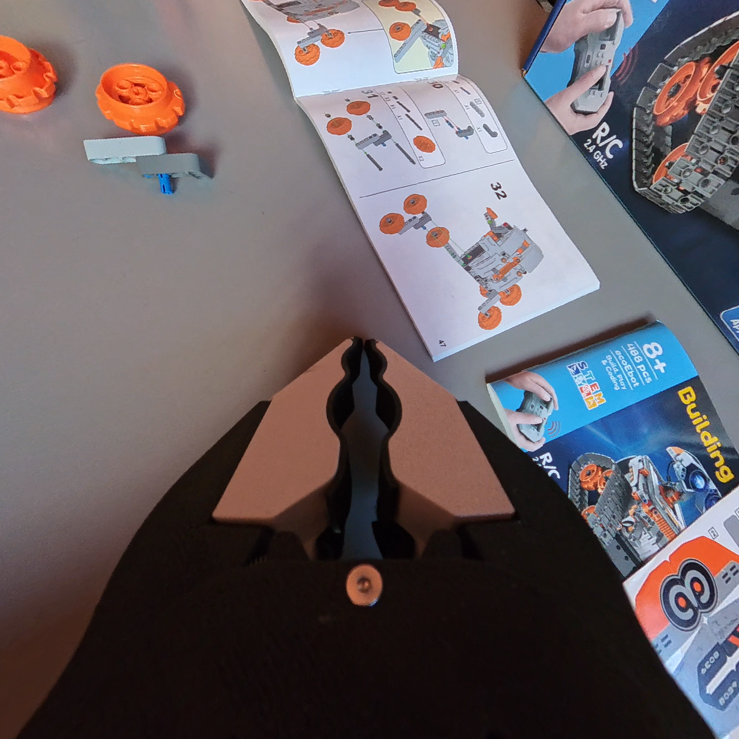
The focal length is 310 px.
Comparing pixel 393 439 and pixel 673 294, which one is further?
pixel 673 294

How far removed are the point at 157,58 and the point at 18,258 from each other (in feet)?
0.478

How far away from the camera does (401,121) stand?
0.195m

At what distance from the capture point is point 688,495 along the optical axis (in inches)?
6.23

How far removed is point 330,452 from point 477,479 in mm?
36

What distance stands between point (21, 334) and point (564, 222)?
29.4 centimetres

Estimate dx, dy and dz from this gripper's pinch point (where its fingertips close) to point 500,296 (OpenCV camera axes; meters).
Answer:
(0.077, -0.029, 0.024)

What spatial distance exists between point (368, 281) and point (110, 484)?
0.144 meters

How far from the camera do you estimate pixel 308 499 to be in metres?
0.068

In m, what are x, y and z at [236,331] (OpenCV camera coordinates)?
(-0.063, -0.018, 0.147)

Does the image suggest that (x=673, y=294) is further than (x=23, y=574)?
Yes

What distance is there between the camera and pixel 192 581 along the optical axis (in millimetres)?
54

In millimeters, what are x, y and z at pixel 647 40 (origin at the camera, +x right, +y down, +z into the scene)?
(155, -184, 173)

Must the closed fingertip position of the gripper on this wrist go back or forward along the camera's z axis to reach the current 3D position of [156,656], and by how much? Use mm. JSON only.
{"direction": "back", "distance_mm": 110}

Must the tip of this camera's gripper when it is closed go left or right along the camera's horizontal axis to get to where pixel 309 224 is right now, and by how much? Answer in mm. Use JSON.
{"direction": "left", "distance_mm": 31}

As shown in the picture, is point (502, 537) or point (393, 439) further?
point (393, 439)

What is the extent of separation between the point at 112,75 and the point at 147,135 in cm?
3.0

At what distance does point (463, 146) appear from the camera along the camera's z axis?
201 millimetres

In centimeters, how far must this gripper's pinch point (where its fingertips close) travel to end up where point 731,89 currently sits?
22.1

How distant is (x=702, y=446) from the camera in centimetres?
16.7

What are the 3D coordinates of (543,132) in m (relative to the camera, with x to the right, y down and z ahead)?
(0.126, -0.171, 0.224)

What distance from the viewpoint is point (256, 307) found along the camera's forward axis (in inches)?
5.97

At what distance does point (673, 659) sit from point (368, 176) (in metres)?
0.277

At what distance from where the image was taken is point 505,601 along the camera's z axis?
0.158 ft

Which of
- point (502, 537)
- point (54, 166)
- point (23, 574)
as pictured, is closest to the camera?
point (502, 537)

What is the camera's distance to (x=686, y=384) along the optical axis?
17.4 centimetres

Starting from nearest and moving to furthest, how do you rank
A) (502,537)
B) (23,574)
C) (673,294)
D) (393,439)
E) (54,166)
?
(502,537) < (393,439) < (23,574) < (54,166) < (673,294)
